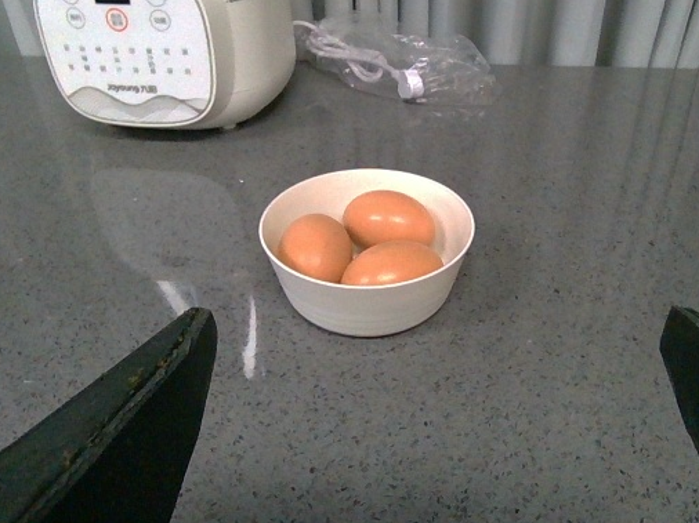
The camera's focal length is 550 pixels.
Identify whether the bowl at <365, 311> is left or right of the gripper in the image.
Left
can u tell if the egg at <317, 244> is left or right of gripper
Left
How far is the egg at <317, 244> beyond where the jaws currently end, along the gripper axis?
172 mm
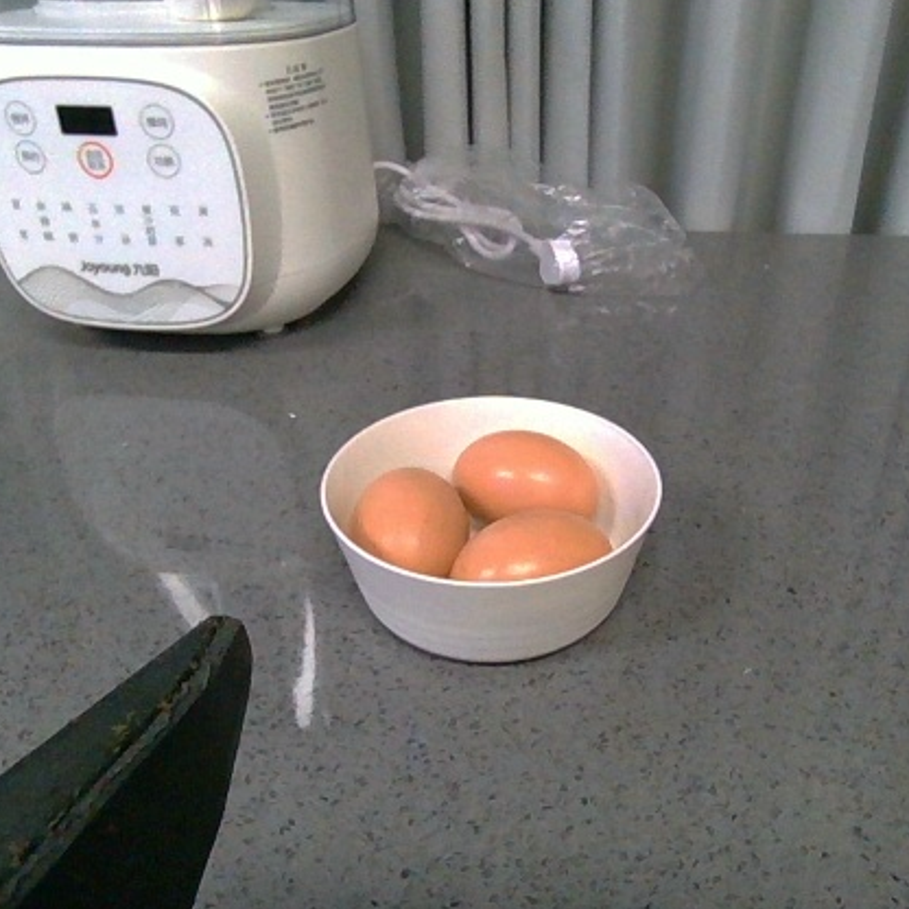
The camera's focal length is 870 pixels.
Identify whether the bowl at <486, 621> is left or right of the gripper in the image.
Left
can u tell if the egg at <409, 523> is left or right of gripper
Left
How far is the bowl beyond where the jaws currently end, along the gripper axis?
133 mm
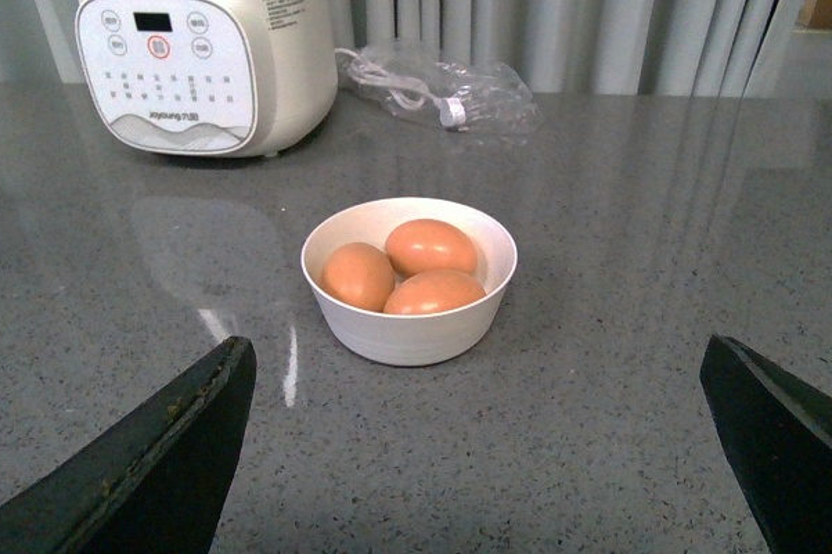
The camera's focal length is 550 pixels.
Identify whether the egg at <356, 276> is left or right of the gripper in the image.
Left
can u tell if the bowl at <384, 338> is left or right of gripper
Left
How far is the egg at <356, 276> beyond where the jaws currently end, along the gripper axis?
171 mm
